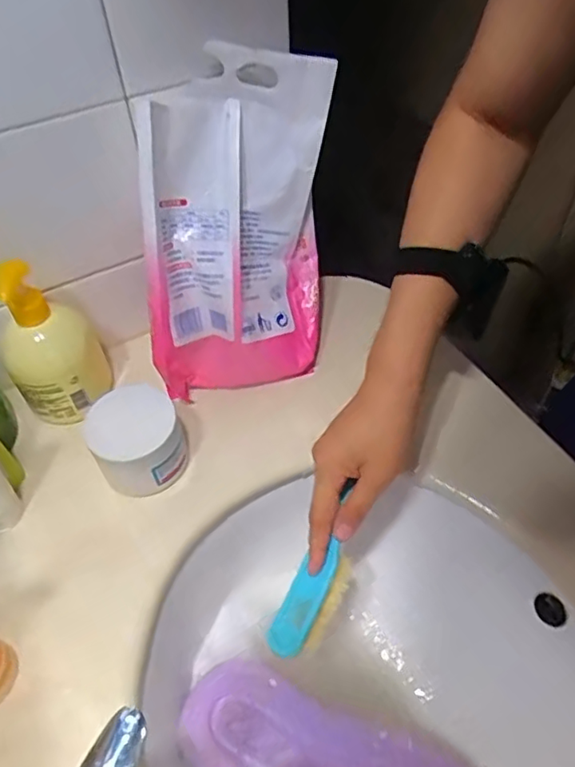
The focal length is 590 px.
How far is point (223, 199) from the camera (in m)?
0.501
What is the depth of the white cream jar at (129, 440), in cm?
51.7
